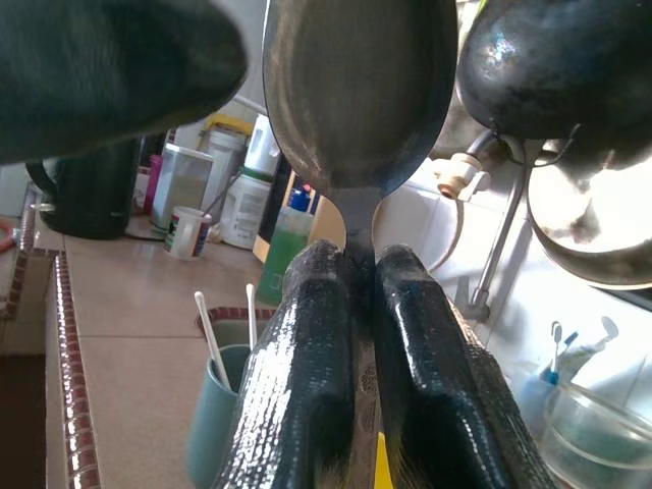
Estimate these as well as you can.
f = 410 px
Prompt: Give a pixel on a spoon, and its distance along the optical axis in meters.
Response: x=356, y=92, 0.100 m

